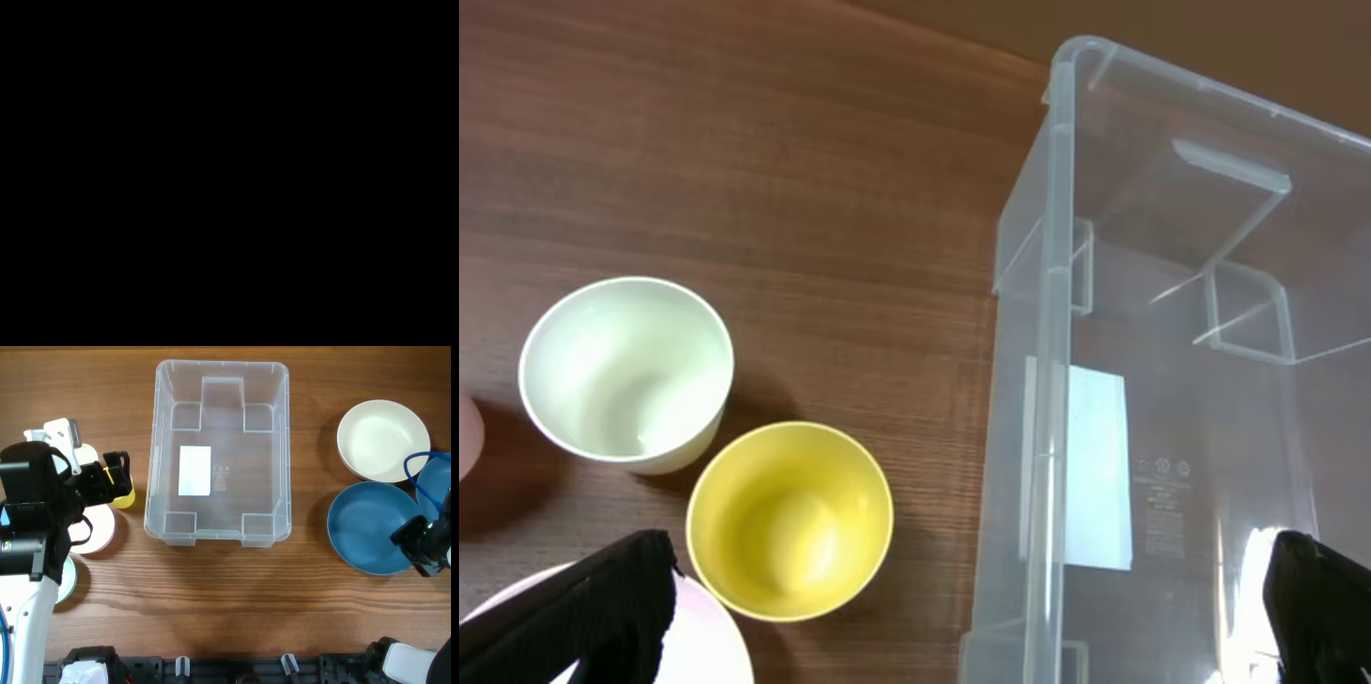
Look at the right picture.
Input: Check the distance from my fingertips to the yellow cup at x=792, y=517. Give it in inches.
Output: 9.3 in
